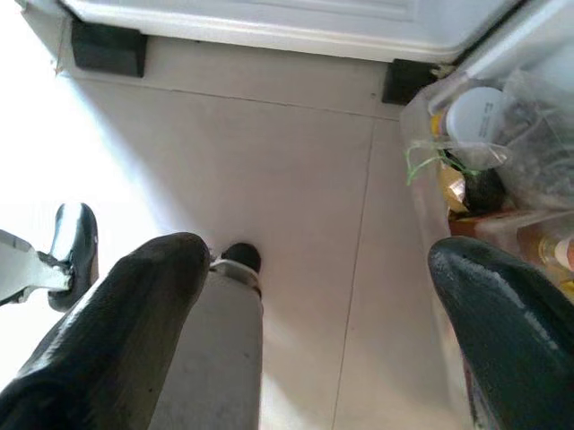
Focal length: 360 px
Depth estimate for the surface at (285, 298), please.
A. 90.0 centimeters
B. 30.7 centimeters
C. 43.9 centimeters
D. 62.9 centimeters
D
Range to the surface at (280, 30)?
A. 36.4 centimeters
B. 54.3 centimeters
B
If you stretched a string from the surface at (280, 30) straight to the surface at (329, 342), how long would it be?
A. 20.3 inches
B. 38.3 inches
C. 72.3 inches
A
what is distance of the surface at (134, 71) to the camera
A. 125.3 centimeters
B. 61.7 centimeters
B
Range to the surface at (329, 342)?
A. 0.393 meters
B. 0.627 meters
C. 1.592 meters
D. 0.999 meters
B
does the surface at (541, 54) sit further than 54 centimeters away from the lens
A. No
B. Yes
A
